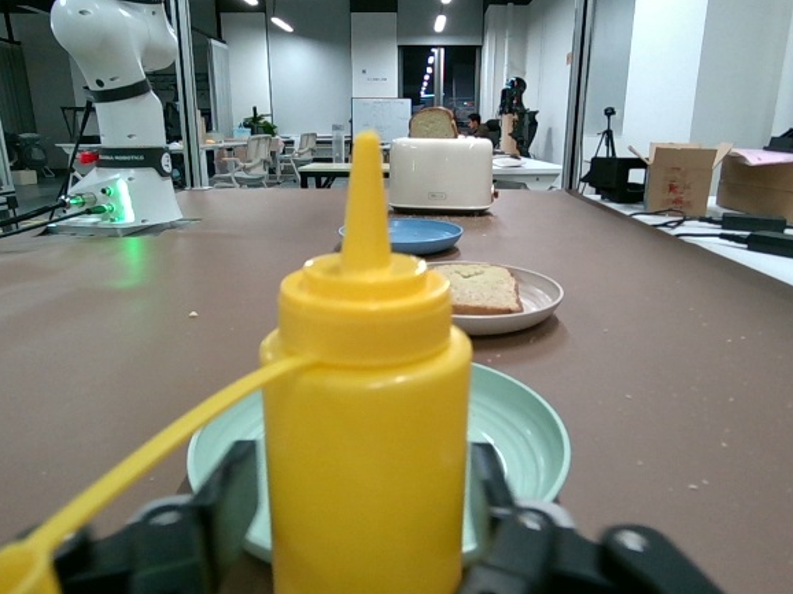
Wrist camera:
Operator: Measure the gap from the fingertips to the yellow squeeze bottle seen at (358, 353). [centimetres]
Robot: ~8.1 cm
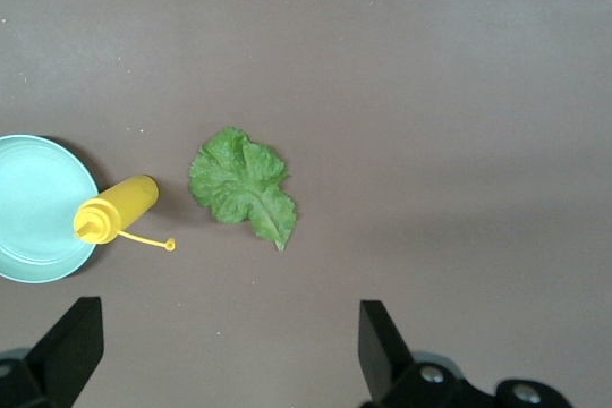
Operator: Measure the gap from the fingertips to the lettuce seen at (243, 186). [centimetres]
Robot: ~39.5 cm
